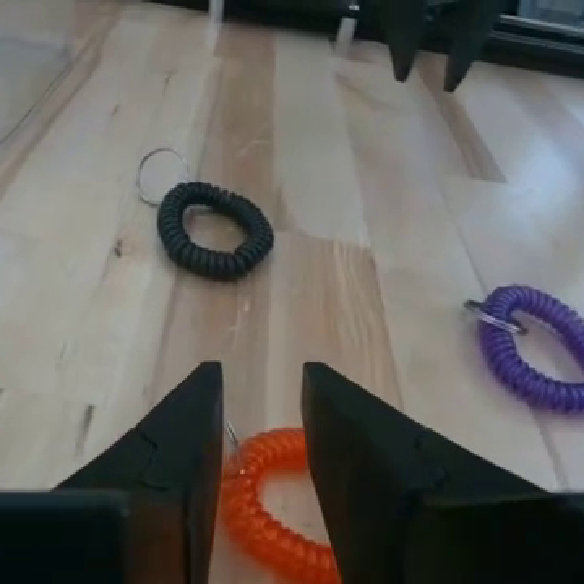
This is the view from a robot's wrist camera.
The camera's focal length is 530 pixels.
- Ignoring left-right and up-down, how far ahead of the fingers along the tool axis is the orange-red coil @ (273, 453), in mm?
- 20 mm
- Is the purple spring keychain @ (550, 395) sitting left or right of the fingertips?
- right
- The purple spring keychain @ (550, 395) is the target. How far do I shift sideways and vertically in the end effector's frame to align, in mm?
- right by 96 mm and down by 31 mm
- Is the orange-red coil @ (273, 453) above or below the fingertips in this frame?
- below
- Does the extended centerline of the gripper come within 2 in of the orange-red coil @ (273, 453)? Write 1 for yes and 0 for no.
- 1
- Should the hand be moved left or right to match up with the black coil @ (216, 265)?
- left
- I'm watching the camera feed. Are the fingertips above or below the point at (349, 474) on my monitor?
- above
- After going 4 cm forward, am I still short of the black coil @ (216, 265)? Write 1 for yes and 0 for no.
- 1
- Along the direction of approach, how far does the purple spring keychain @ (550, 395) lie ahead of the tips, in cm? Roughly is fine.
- 5 cm
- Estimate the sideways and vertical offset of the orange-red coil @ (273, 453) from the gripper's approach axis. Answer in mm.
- right by 4 mm and down by 31 mm
